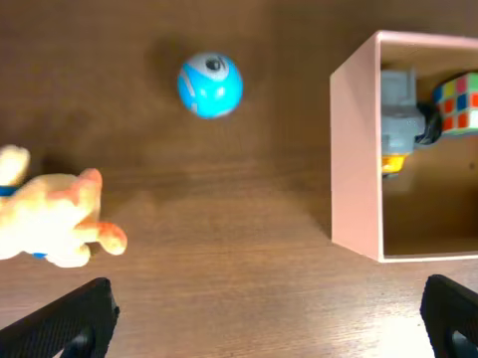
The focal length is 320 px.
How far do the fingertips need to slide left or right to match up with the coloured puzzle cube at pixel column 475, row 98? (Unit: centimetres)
20.8 centimetres right, approximately.

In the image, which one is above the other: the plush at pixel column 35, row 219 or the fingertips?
The plush at pixel column 35, row 219 appears above the fingertips in the image.

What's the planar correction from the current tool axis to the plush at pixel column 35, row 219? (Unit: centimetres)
Shift 18.3 centimetres left and 6.4 centimetres down.

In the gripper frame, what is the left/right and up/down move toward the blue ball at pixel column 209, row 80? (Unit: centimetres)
Go 5.5 centimetres left and 2.6 centimetres up.

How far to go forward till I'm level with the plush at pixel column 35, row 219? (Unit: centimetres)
13.8 centimetres.

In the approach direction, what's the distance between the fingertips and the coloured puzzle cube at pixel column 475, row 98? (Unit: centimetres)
26.1 centimetres along the approach axis.

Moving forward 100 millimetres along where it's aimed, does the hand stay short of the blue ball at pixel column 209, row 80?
yes

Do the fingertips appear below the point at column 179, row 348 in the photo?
No.

